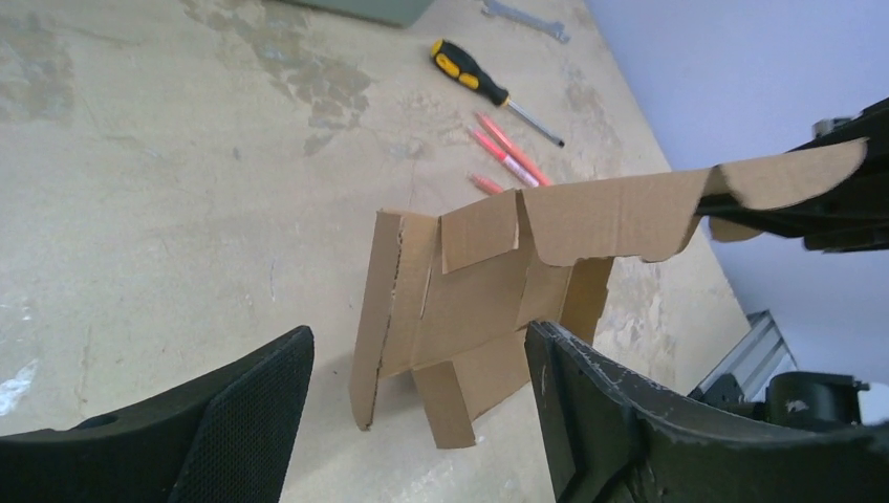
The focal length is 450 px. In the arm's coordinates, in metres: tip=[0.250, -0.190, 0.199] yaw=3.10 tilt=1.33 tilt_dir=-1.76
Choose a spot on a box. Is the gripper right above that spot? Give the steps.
Box: at (507, 283)
Where the gripper would land: (288, 399)
Error right in the image: about 0.134 m
Error up in the image: about 0.088 m
Image right, in the arm's axes = (cos(yaw), sin(yaw)) = (cos(3.10), sin(3.10)) = (-0.999, 0.042)
Image up, in the arm's axes = (-sin(yaw), cos(yaw)) = (-0.042, -0.999)
Move = error right * image right + error up * image up = 0.134 * (-0.999, 0.042) + 0.088 * (-0.042, -0.999) = (-0.138, -0.082) m
Goal = tip + move = (0.250, -0.190) + (-0.138, -0.082) = (0.112, -0.272) m
Distance to move = sqrt((-0.138)^2 + (-0.082)^2) = 0.161 m
Lined up (within 0.02 m)? 0.161 >= 0.02, so no
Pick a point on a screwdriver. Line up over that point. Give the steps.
Screwdriver: at (452, 58)
Where the gripper would land: (288, 399)
Error right in the image: about 0.107 m
Error up in the image: about 0.348 m
Image right, in the arm's axes = (cos(yaw), sin(yaw)) = (cos(3.10), sin(3.10)) = (-0.999, 0.042)
Image up, in the arm's axes = (-sin(yaw), cos(yaw)) = (-0.042, -0.999)
Move = error right * image right + error up * image up = 0.107 * (-0.999, 0.042) + 0.348 * (-0.042, -0.999) = (-0.122, -0.343) m
Goal = tip + move = (0.250, -0.190) + (-0.122, -0.343) = (0.128, -0.533) m
Distance to move = sqrt((-0.122)^2 + (-0.343)^2) = 0.364 m
Lined up to begin with (within 0.02 m)? 0.364 >= 0.02, so no
